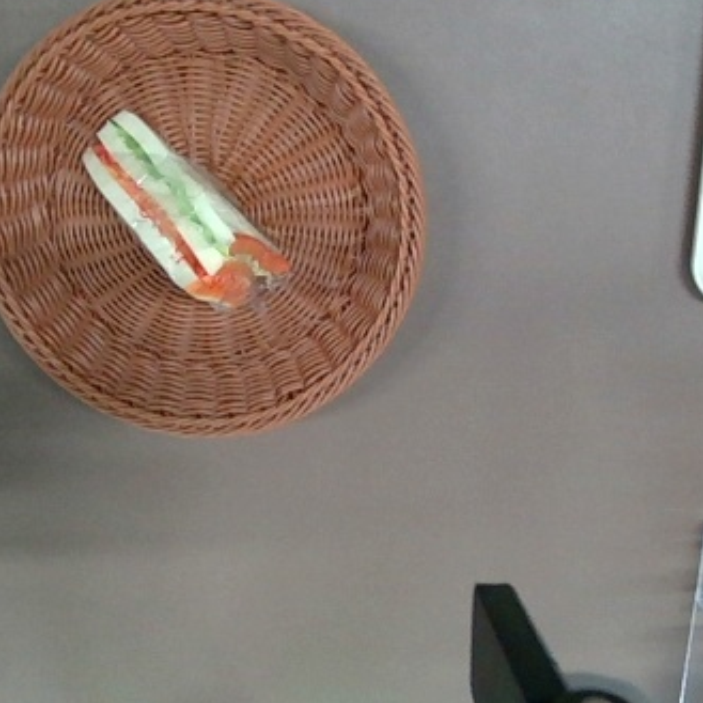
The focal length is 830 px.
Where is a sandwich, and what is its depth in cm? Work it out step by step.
Location: (186, 210)
Edge pixels: (145, 247), (211, 183)
Span in the image = sqrt((211 - 145)**2 + (247 - 183)**2) = 92 px
Physical span ~ 5.4 cm
Depth = focal length * physical span / span in the image = 830 * 5.4 / 92 = 48.7 cm
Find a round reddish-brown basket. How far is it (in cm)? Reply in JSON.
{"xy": [342, 223], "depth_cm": 57.9}
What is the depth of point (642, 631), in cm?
69.4
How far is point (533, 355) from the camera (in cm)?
62.6
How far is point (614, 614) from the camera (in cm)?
68.9
